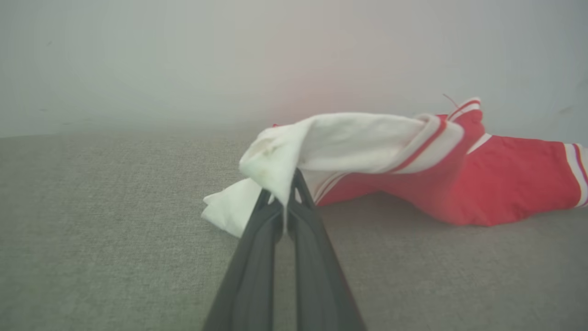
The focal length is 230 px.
Input: Based on this photo, what's the distance between the spot at pixel (137, 259) and the plain pale wall at (183, 60) (inches)? Leave out the unit.
Output: 11.6
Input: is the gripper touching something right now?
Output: yes, it is
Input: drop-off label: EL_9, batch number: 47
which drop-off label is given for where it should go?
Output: it's EL_9
Input: The plain pale wall at (183, 60) — depth (inches)? Leave out the unit.
Output: 13.2
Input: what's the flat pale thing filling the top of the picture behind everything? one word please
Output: wall
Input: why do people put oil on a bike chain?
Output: oil cuts down friction and helps keep the chain from rusting.
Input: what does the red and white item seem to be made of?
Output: it looks like it's made of soft fabric.
